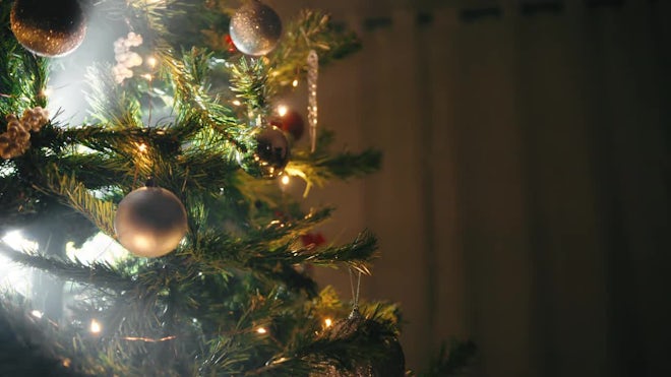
depth of the icicle ornament at (312,97) (cm): 105.5
measured distance the icicle ornament at (312,97) to the hanging bauble at (150,222) (cm): 35.0
the hanging bauble at (150,222) distance from viewpoint (cm): 75.7
the spot at pixel (269,267) depth value (cm): 78.1
